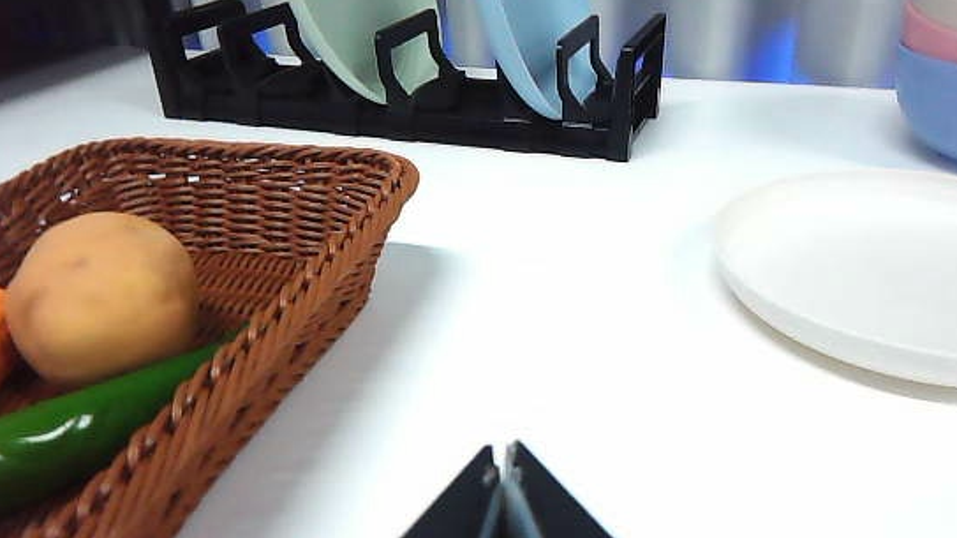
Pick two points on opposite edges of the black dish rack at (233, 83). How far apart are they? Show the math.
Physical size ≈ 41.5 cm
Opposite edges: (153, 69), (660, 88)
Apparent size = √((660 - 153)² + (88 - 69)²) = 507 px
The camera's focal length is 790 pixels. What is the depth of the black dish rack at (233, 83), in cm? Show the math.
Distance = focal length × physical size / apparent size = 790 × 41.5 / 507 = 64.7 cm
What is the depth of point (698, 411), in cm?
31.9
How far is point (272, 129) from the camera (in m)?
0.650
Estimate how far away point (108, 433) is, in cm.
26.0
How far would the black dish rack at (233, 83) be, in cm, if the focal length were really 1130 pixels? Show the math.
Distance = focal length × physical size / apparent size = 1130 × 41.5 / 507 = 92.5 cm
